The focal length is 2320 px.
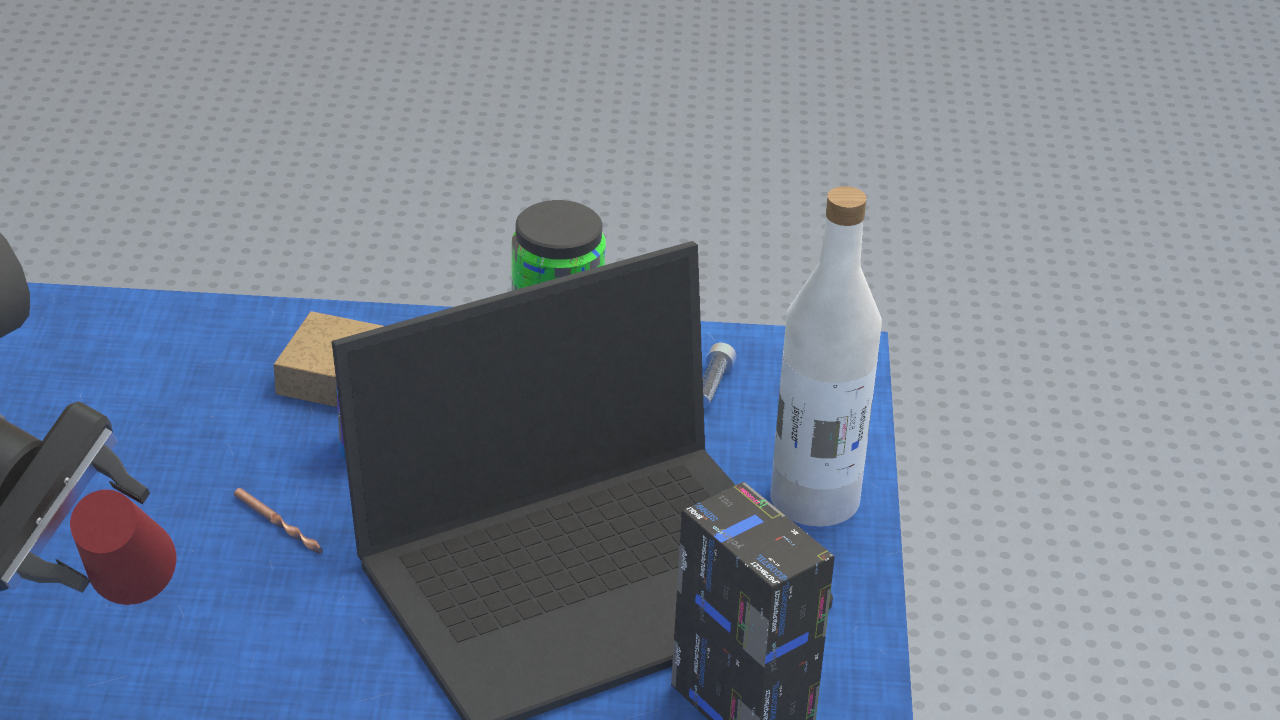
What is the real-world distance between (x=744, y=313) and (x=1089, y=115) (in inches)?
37.31

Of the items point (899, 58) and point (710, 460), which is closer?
point (710, 460)

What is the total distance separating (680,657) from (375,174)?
2446 mm

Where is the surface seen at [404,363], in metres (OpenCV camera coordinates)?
(-0.183, 0.003, 1.806)

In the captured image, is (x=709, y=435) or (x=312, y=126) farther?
(x=312, y=126)

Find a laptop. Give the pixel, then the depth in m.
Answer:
(533, 479), 1.913 m

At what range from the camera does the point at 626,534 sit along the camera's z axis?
189.5cm

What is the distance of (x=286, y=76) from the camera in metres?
4.341

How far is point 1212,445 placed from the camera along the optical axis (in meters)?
3.548

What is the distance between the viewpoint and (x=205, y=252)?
152.20 inches

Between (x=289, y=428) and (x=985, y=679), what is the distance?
1.401m

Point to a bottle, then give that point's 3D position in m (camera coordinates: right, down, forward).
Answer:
(827, 377), at (0.149, 0.014, 1.839)

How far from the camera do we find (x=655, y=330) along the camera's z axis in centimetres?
191.2

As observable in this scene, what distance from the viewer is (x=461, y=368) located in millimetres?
1834

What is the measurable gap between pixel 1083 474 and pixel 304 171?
4.851 ft

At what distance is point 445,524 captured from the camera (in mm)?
1888

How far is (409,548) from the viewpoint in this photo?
187.3 centimetres

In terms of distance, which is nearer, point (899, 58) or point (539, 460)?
point (539, 460)

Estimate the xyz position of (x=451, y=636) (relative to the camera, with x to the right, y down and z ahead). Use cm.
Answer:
(-14.6, 21.4, 179.3)
